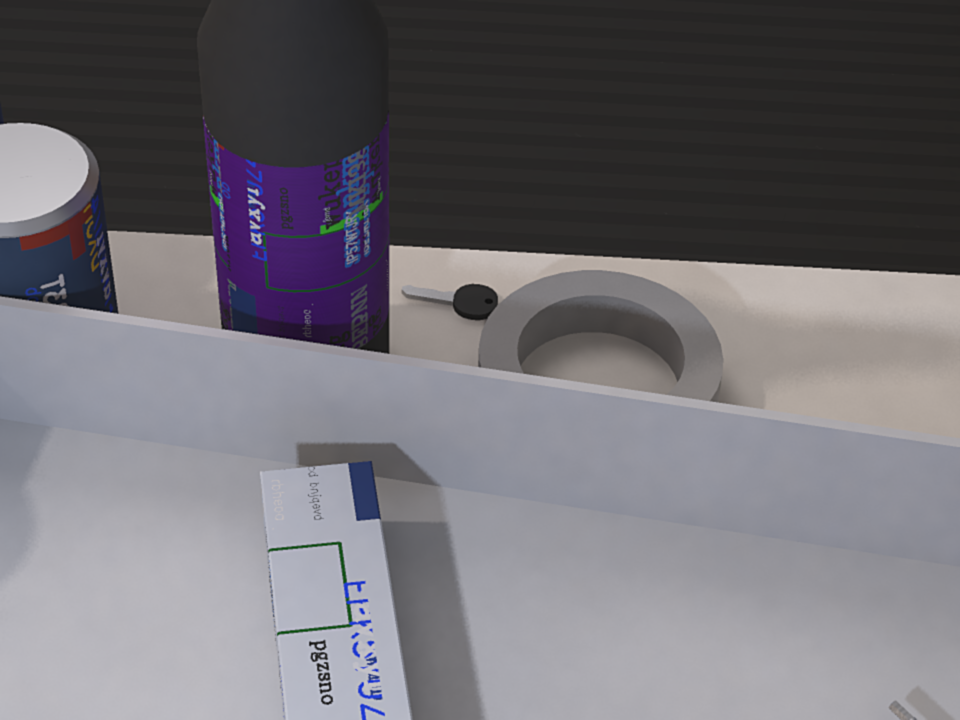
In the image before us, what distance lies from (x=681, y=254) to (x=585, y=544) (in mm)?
1448

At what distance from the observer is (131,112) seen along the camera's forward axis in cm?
243.2

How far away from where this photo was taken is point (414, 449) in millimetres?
864

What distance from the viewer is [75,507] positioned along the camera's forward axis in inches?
33.98

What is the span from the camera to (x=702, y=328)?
0.922m

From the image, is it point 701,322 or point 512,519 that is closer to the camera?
point 512,519

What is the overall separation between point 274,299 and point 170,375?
56 millimetres

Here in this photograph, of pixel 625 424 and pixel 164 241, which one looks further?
pixel 164 241

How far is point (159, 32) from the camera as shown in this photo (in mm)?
2549

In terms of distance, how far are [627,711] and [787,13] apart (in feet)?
6.380

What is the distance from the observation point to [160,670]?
804 mm

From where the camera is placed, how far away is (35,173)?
854 mm

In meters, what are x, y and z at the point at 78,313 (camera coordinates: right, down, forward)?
(-0.169, -0.020, 0.844)

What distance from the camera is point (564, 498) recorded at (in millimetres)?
869

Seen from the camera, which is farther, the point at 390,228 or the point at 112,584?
the point at 390,228

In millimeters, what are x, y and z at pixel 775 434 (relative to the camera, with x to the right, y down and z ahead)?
(120, 30, 818)

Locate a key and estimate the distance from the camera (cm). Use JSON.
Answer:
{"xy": [461, 300], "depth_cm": 96.0}

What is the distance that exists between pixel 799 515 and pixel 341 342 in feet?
0.689
